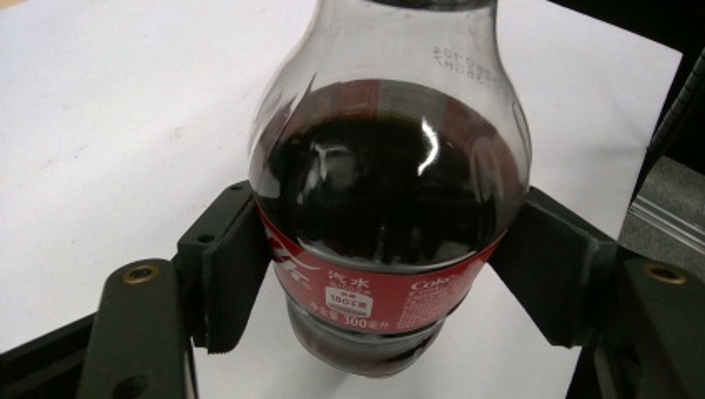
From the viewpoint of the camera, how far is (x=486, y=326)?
0.639 feet

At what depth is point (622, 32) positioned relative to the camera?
0.369m

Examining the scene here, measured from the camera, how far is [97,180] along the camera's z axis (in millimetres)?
222

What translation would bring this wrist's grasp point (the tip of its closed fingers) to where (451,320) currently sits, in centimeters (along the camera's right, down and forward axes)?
(4.4, 5.8, 8.1)

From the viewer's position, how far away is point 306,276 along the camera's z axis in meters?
0.078

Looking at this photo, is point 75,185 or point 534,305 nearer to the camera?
point 534,305

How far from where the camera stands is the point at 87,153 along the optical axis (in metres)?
0.232

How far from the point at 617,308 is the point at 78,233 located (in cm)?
24.5

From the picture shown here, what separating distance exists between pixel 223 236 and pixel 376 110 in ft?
0.134

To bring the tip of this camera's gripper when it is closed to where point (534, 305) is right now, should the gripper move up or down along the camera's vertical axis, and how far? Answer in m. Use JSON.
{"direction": "down", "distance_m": 0.019}

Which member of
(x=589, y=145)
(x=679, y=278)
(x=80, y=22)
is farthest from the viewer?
(x=80, y=22)

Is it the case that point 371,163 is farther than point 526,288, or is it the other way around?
point 526,288

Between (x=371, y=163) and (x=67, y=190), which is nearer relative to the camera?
(x=371, y=163)

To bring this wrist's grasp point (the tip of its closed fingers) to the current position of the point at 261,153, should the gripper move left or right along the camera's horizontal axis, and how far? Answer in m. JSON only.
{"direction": "left", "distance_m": 0.029}

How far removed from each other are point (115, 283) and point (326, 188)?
43 mm

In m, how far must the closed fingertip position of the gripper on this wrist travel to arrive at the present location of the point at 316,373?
0.102

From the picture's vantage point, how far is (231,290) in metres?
0.078

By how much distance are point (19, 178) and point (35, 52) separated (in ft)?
0.420

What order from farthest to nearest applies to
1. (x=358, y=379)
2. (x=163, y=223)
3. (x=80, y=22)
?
(x=80, y=22)
(x=163, y=223)
(x=358, y=379)

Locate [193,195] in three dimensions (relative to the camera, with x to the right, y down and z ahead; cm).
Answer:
(-9.8, -0.3, 22.3)

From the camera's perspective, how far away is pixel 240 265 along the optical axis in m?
0.081

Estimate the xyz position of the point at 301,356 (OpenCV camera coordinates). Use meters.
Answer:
(-0.025, 0.078, 0.178)

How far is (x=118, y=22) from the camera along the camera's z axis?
0.310 meters

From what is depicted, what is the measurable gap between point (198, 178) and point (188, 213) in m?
0.026

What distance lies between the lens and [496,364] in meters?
0.184

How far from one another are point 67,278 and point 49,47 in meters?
0.209

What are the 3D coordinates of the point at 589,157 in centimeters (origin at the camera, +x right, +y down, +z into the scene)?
(17.8, -3.2, 26.9)
